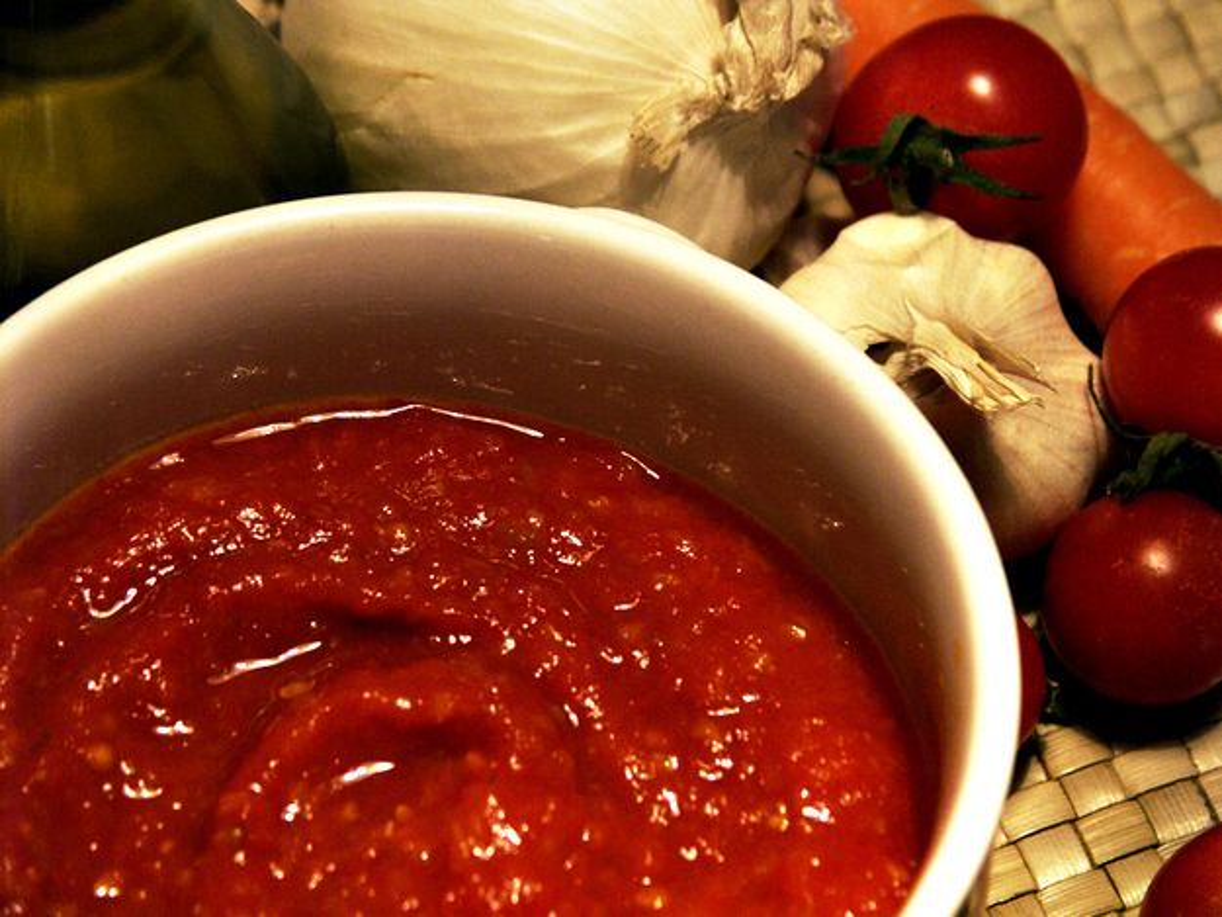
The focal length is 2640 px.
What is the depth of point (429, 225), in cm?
26.6
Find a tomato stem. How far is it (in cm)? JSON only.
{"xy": [925, 161], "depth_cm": 32.2}
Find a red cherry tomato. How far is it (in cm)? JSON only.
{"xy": [972, 104], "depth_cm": 33.0}
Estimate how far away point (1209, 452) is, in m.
0.307
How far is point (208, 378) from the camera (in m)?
0.272
